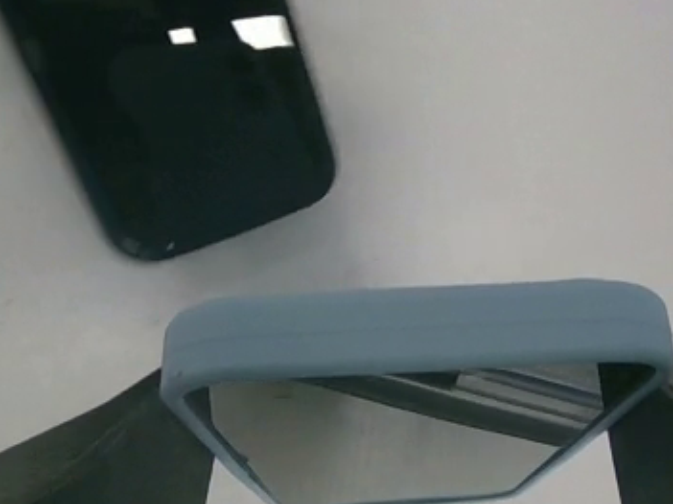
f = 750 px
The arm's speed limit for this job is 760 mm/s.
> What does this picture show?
A glossy black rounded device resembling a phone lies on a pale surface, with a blue-grey frame-like case and dark gripper-like parts in the foreground.
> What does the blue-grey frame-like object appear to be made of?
It appears to be made of silicone or soft plastic.
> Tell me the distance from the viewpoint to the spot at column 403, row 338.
97 mm
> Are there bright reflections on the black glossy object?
Yes, there are.
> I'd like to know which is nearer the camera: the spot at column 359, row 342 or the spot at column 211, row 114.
the spot at column 359, row 342
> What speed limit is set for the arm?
The arm's speed limit is 760 mm/s.
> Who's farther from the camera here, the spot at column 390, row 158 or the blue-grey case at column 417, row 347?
the spot at column 390, row 158
